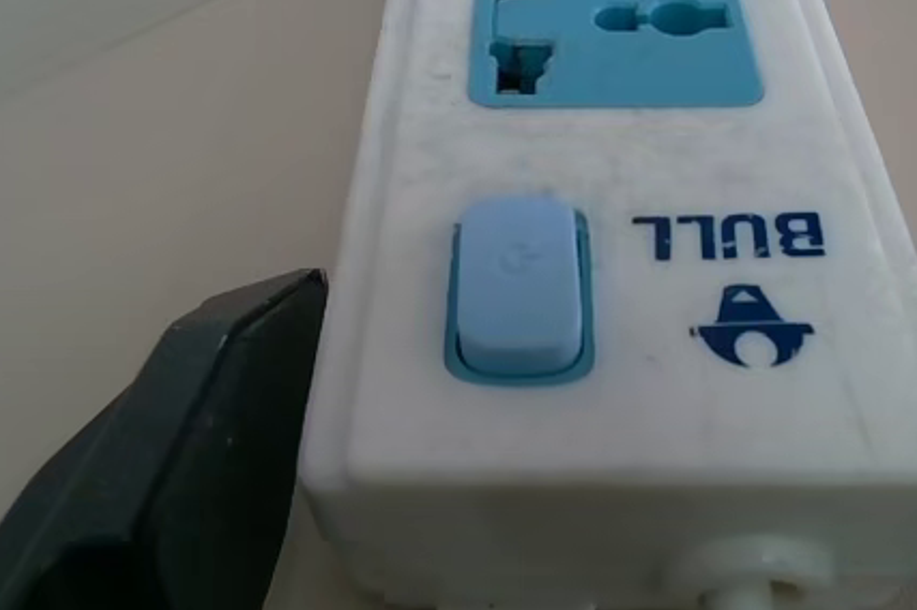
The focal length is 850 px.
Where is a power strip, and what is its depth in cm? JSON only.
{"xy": [638, 370], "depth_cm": 6.6}
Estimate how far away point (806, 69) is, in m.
0.089
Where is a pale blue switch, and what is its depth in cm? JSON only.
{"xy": [518, 306], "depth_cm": 6.7}
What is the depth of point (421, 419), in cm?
6.3
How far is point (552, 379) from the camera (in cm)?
6.6
